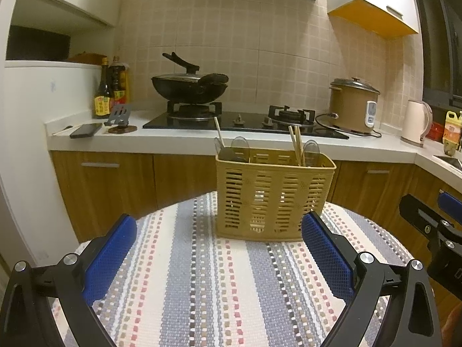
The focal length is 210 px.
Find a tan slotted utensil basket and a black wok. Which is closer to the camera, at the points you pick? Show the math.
Tan slotted utensil basket: pixel (265, 195), depth ≈ 30.4 cm
Black wok: pixel (188, 87), depth ≈ 68.2 cm
Comparison: 30.4 < 68.2
Closer to the camera: tan slotted utensil basket
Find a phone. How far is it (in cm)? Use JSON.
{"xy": [87, 130], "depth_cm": 54.1}
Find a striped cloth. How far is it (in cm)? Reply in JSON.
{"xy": [192, 300], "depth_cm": 22.4}
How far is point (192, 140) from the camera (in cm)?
54.3
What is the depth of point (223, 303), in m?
0.221
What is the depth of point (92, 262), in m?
0.061
